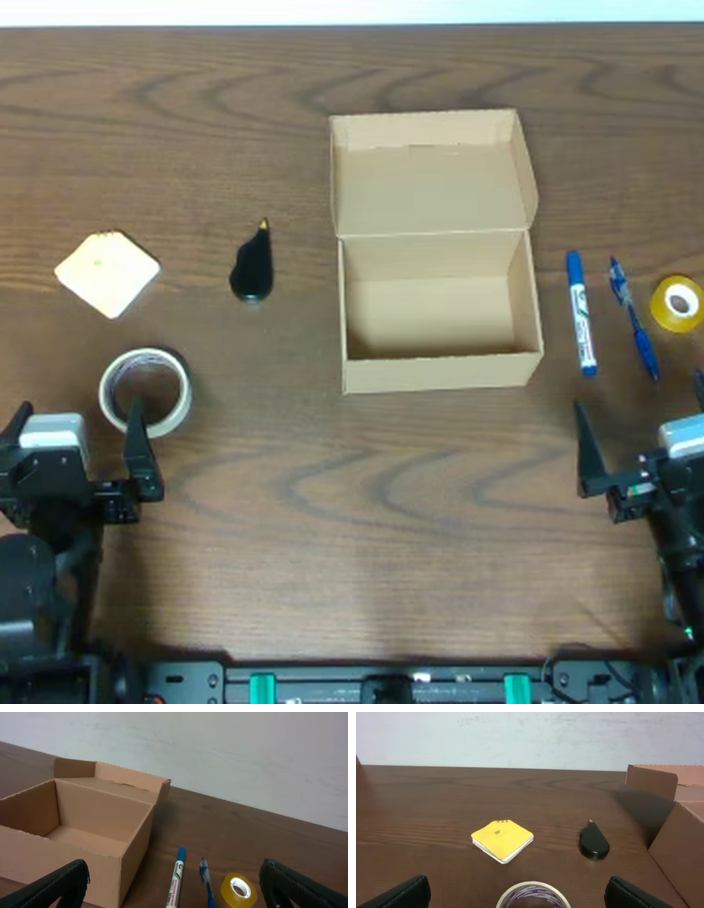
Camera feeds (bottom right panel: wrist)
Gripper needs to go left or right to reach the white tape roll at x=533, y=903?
Right, as far as I can tell.
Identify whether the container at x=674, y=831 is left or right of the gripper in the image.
Going by the photo, right.
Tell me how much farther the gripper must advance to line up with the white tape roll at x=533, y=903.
Around 0.109m forward.
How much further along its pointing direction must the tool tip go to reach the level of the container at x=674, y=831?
Something like 0.168m.
